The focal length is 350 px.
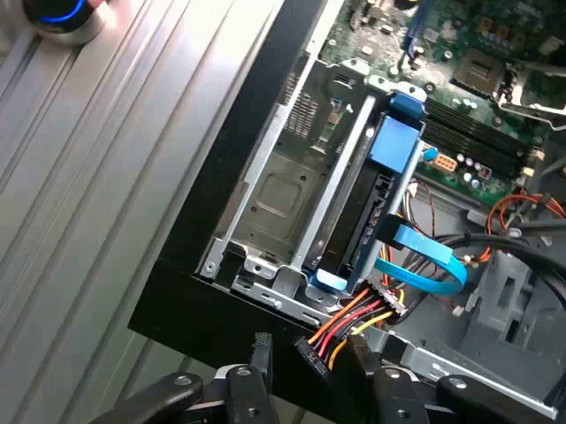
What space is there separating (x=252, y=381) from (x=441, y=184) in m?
0.286

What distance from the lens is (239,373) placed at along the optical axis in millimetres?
107

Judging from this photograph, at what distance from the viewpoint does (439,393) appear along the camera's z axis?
0.103 meters

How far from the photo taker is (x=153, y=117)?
0.323m

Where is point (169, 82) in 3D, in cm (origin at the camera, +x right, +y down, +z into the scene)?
(-10.6, -12.5, 32.5)

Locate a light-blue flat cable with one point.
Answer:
[427,243]

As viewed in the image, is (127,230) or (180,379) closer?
(180,379)

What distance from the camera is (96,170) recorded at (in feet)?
1.047

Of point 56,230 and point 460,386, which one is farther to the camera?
point 56,230

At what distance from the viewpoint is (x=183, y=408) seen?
0.308 ft

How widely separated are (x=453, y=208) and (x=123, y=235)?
0.306 m

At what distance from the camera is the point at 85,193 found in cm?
31.9

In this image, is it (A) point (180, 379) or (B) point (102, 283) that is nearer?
(A) point (180, 379)

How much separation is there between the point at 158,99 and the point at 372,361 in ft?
0.980

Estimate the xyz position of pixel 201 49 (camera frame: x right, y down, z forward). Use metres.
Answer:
(-0.077, -0.157, 0.328)

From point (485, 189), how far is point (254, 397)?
31.6 centimetres

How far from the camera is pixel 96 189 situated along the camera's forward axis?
1.048 feet

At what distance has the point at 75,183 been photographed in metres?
0.318
